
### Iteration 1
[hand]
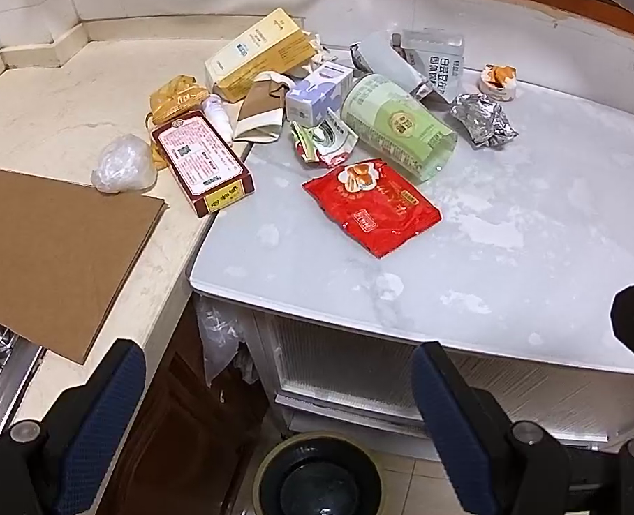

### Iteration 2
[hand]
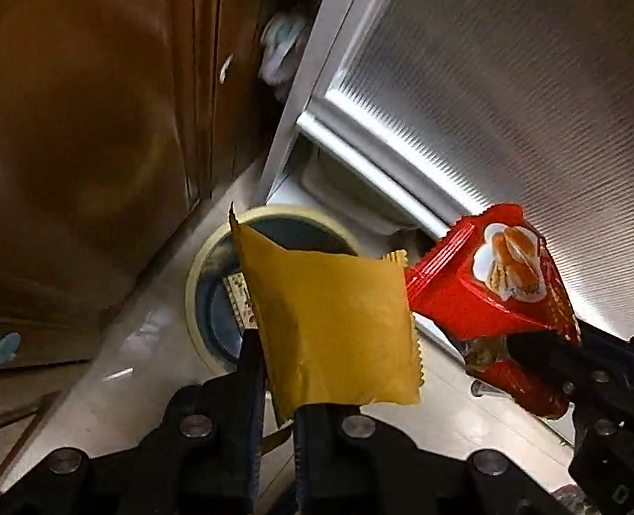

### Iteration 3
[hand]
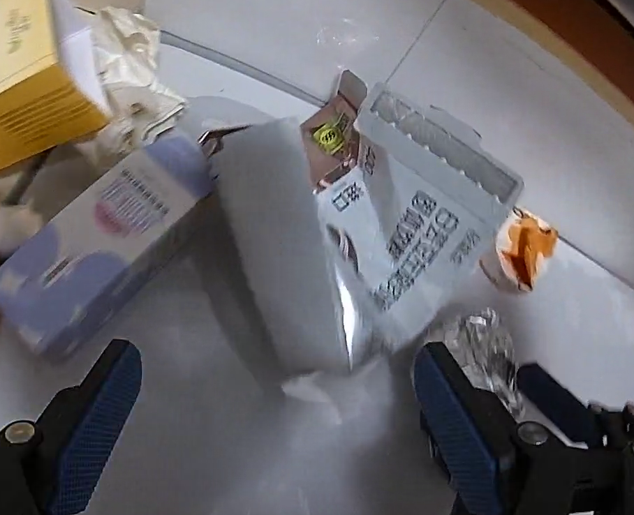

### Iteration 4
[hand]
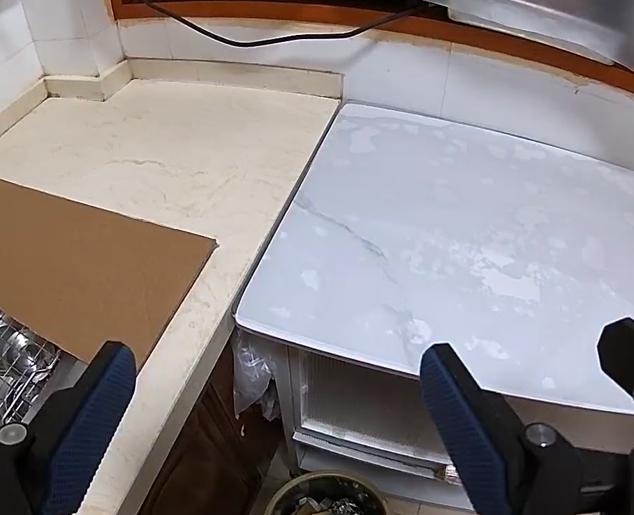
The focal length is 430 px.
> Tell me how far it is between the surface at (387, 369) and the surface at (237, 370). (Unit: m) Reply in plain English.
Straight-line distance, the surface at (387, 369) to the surface at (237, 370): 0.208 m.
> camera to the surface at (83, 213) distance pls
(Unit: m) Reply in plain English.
Measured from the camera, the surface at (83, 213) is 0.493 m away.
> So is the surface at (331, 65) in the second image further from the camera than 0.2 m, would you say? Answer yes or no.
Yes.
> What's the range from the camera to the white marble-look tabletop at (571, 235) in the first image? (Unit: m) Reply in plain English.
Along the camera's viewing axis, the white marble-look tabletop at (571, 235) in the first image is 0.387 m out.
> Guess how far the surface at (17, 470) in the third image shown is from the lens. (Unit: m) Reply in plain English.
The surface at (17, 470) in the third image shown sits 0.056 m from the camera.
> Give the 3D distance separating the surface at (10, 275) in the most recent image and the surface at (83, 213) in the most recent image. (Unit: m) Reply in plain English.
The vector from the surface at (10, 275) in the most recent image to the surface at (83, 213) in the most recent image has a length of 0.129 m.
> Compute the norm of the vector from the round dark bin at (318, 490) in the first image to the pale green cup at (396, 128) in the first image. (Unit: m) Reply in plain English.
The vector from the round dark bin at (318, 490) in the first image to the pale green cup at (396, 128) in the first image has a length of 0.817 m.
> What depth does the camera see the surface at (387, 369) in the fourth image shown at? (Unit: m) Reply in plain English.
The camera's distance to the surface at (387, 369) in the fourth image shown comes out to 0.375 m.
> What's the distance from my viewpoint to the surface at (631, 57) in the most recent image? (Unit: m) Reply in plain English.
The surface at (631, 57) in the most recent image sits 0.400 m from the camera.
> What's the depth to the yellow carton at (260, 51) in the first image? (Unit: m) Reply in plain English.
From the look of it, the yellow carton at (260, 51) in the first image is 0.455 m from the camera.
